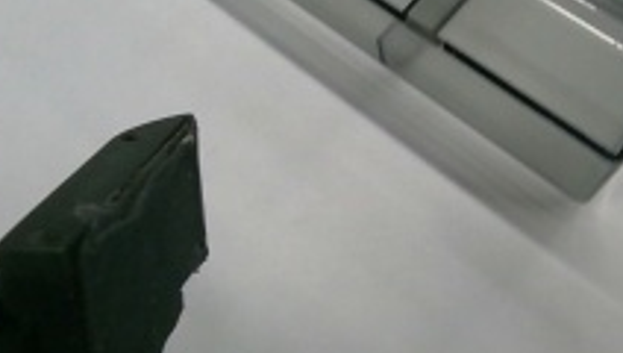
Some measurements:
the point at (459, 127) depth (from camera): 168 millimeters
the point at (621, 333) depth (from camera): 145 millimeters
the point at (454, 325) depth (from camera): 153 millimeters
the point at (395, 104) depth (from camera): 173 millimeters
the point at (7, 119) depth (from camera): 195 millimeters
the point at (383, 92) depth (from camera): 175 millimeters
